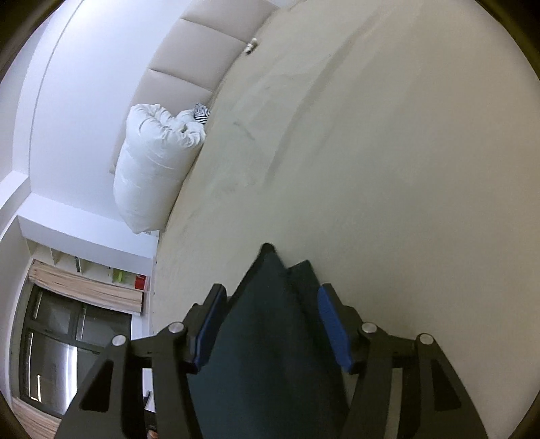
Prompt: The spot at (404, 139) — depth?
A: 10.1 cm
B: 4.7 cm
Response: A

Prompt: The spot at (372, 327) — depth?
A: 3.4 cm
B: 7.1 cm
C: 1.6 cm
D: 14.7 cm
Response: B

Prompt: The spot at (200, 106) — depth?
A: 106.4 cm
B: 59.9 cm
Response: A

